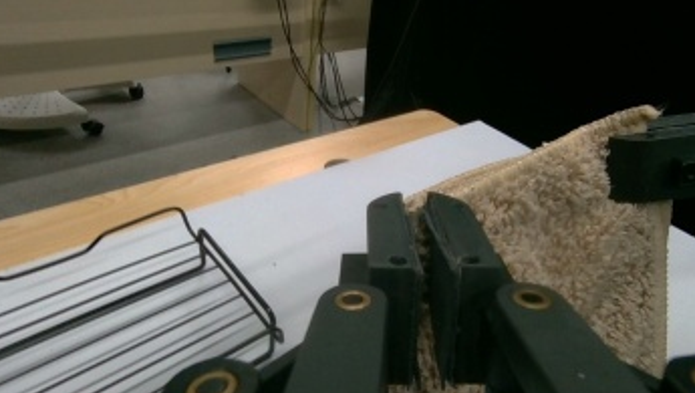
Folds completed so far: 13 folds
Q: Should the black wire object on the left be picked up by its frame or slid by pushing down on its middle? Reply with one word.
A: Frame
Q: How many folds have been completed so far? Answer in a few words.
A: 13 folds
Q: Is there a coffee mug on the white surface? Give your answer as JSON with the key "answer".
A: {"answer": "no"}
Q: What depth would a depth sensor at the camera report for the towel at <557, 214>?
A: 0.5 feet
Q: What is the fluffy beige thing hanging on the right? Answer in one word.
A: Towel
